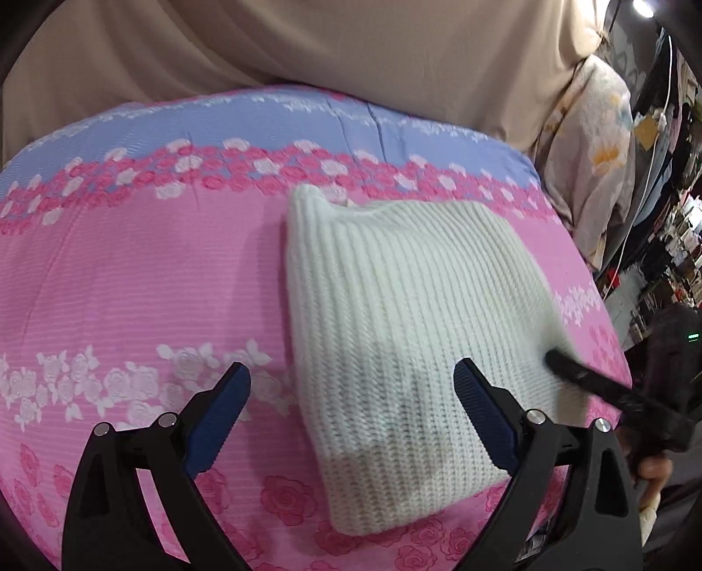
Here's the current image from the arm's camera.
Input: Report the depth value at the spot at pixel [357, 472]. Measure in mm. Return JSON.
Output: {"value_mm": 120}
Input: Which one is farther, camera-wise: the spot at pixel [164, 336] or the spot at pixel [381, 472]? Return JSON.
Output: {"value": "spot at pixel [164, 336]"}
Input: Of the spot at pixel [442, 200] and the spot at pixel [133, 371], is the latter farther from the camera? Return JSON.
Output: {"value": false}
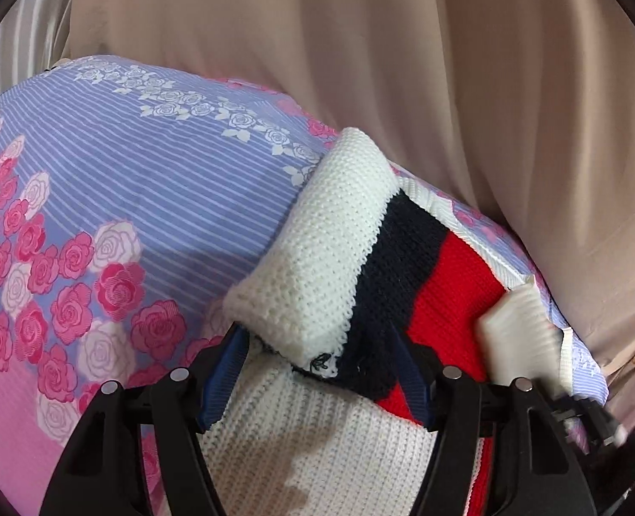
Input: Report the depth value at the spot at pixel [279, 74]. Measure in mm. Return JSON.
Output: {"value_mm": 263}
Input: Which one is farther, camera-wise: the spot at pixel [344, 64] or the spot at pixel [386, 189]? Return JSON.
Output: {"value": "spot at pixel [344, 64]"}
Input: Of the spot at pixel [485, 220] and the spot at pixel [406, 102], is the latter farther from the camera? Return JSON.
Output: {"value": false}
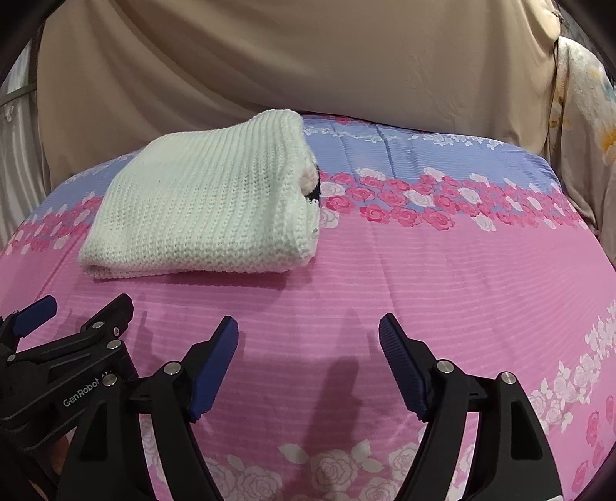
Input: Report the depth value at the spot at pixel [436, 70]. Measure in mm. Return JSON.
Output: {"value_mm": 320}
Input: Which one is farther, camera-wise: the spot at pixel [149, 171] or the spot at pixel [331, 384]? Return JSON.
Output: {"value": "spot at pixel [149, 171]"}
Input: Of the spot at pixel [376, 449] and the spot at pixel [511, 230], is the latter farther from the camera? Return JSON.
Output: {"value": true}
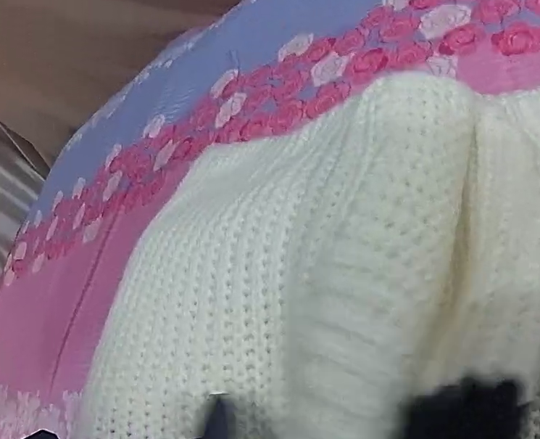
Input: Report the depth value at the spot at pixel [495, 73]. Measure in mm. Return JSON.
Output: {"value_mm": 197}
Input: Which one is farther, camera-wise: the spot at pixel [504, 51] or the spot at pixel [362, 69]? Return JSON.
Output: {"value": "spot at pixel [362, 69]"}
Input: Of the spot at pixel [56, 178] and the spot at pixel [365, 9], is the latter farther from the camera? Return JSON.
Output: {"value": false}
